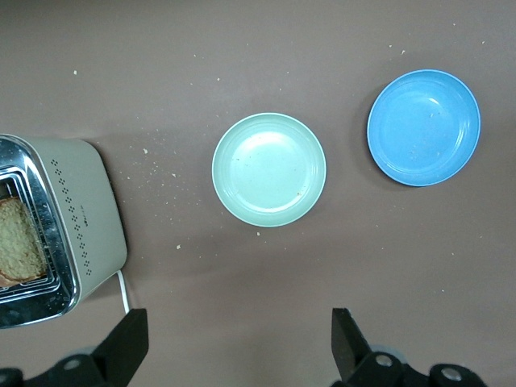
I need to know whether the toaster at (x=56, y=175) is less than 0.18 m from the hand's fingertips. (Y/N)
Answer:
N
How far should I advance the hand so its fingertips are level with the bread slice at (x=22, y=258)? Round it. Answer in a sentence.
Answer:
Along the gripper's pointing direction, the bread slice at (x=22, y=258) lies ahead of the fingertips by 22 cm.
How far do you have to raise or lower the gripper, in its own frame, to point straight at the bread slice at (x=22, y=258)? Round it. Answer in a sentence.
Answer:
The TCP, moving up or down in gripper coordinates to center on the bread slice at (x=22, y=258), needs to go 3 cm down.
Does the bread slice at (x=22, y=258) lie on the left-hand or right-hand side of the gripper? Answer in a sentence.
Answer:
In this image, the bread slice at (x=22, y=258) sits on the gripper's left.
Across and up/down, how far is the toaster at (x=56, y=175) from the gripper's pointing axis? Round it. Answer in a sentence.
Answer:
The alignment correction needed for the toaster at (x=56, y=175) in the end effector's frame is 26 cm left and 7 cm up.
